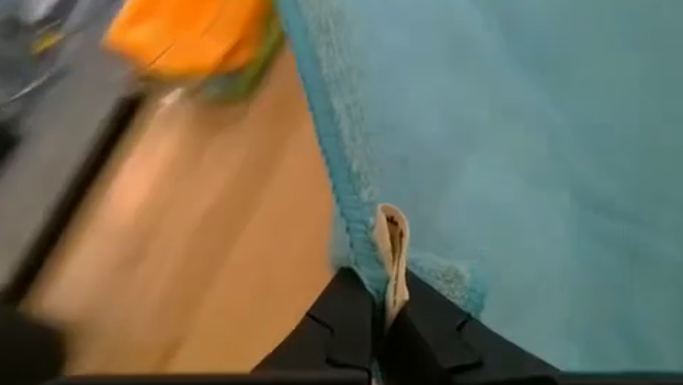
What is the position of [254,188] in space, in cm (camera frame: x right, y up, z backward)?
(-7.7, 0.4, -40.4)

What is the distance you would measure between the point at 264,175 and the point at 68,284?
249mm

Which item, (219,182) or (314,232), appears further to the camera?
(219,182)

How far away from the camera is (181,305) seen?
0.386 meters

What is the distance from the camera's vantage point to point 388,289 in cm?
8.5

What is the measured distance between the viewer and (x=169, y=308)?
39.0 cm

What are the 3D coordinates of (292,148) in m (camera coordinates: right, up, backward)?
(-0.043, 0.038, -0.403)

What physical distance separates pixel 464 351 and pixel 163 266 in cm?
39.7

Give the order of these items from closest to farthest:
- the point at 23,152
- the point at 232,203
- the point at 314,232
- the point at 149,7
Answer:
the point at 314,232, the point at 232,203, the point at 149,7, the point at 23,152

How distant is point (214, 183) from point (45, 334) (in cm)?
21.1

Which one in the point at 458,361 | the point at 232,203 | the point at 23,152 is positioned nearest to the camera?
the point at 458,361

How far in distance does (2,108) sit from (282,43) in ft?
9.747

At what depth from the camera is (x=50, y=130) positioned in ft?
7.629

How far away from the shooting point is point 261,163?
41.3cm

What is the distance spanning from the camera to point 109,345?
403 millimetres

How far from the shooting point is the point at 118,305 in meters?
0.420

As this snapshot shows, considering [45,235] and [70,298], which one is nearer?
[70,298]

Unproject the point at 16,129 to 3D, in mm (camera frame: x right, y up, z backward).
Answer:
(-1855, 359, -2550)

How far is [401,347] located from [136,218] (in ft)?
1.444

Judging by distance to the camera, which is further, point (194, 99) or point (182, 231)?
point (194, 99)

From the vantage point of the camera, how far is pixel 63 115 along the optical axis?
232.4 centimetres

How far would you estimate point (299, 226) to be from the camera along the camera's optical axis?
1.202ft
